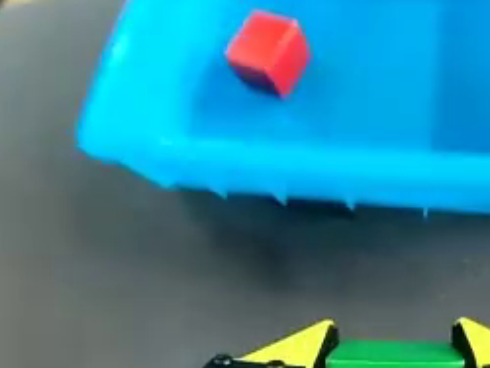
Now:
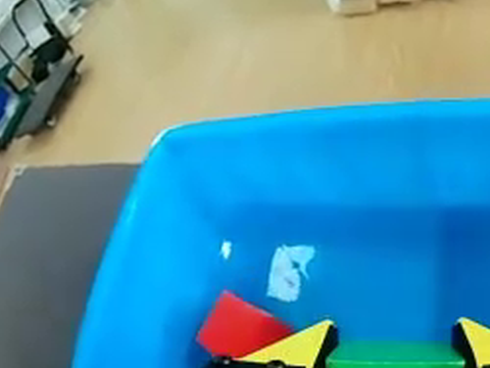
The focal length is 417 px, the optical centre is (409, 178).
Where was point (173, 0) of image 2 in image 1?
out of view
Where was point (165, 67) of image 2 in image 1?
out of view
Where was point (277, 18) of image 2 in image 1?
out of view
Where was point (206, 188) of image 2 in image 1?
out of view
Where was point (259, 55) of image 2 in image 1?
out of view
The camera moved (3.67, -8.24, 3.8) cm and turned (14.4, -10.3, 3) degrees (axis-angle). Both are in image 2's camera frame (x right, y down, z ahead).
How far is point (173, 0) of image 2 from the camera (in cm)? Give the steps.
Match in image 1: out of view, so can't triangulate
Depth: about 221.4 cm
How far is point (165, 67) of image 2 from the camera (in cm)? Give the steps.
Match in image 1: out of view, so can't triangulate
Depth: about 175.3 cm
